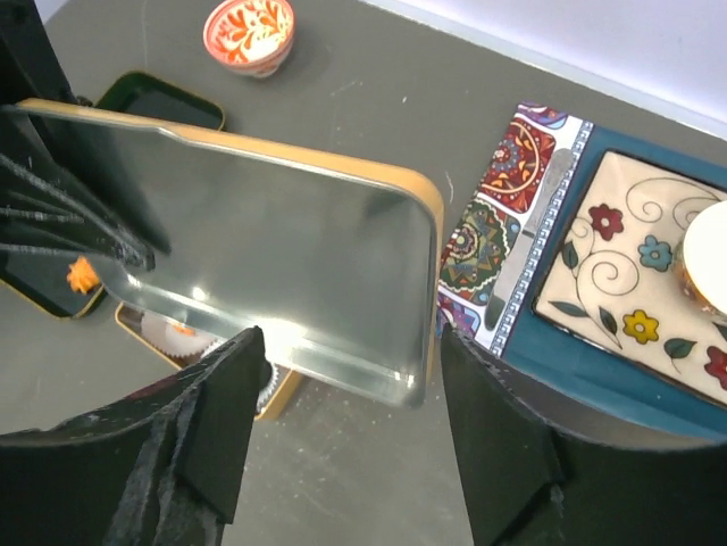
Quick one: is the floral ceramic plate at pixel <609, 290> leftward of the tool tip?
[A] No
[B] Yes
A
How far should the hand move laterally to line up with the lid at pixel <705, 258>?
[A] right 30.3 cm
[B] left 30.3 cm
A
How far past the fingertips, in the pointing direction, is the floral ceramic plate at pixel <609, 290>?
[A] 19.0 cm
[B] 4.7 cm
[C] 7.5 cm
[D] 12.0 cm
A
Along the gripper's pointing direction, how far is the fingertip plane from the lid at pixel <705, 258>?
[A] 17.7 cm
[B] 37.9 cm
A
